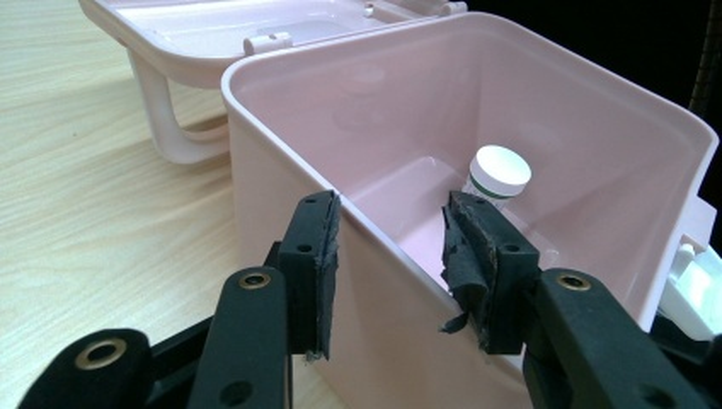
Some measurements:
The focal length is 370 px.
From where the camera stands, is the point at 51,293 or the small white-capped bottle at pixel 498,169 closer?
the point at 51,293
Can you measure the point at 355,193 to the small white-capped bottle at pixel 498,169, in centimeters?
roughly 10.4 cm
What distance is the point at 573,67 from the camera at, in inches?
roughly 9.2 in
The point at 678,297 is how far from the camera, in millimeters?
roughly 139 mm
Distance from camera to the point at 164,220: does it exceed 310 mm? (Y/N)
N
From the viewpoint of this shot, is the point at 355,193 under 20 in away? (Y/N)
Y
